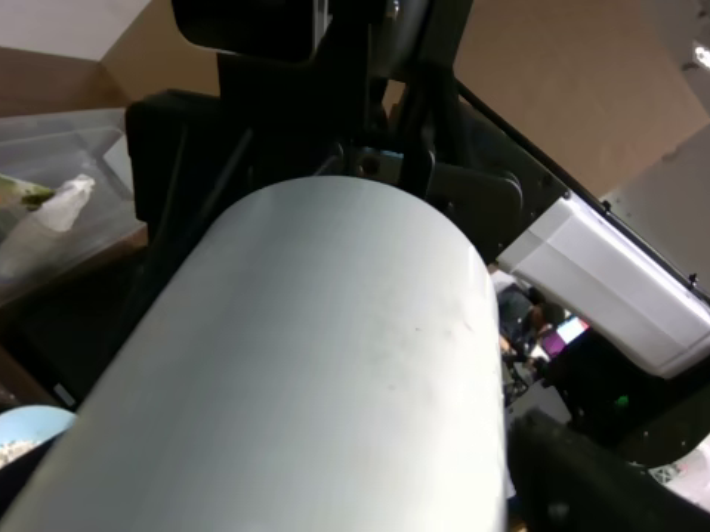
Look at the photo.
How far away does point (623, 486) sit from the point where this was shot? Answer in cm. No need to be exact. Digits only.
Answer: 7
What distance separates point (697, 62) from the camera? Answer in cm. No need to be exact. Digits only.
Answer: 377
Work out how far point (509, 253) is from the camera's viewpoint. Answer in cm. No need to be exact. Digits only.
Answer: 27
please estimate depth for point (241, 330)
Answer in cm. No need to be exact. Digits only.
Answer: 7
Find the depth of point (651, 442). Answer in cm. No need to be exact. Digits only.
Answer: 35
